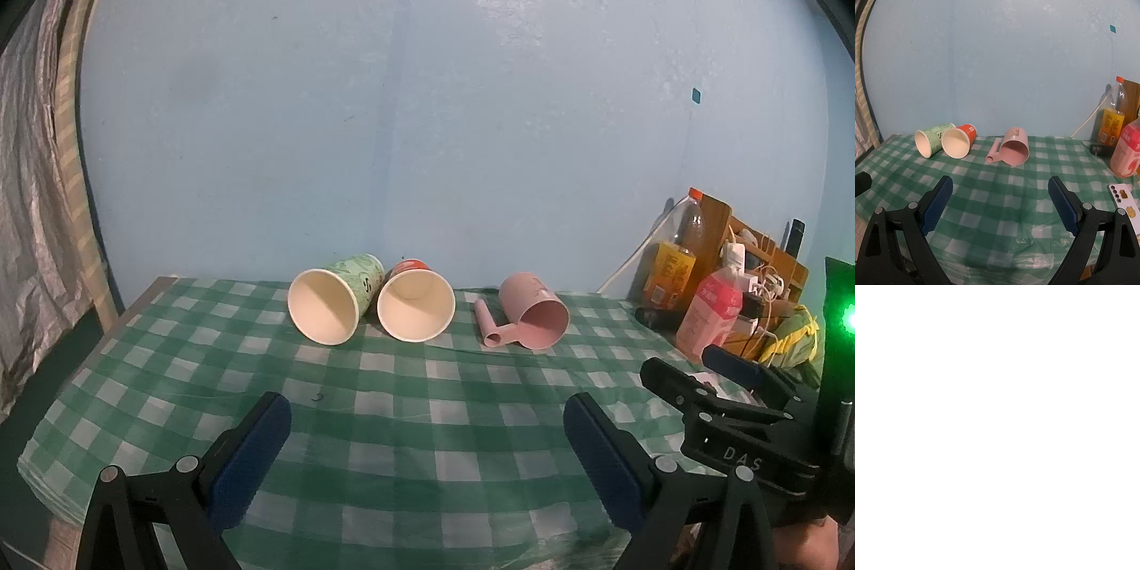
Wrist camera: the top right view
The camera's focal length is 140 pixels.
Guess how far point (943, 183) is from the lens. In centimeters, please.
9.5 cm
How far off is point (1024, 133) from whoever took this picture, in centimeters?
37.4 cm
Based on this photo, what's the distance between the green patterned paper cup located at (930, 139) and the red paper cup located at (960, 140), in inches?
3.9 in
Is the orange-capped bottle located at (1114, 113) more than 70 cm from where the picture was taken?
No
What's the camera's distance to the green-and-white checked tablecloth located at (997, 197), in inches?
10.2 in
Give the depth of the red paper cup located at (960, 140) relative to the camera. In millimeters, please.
416 mm
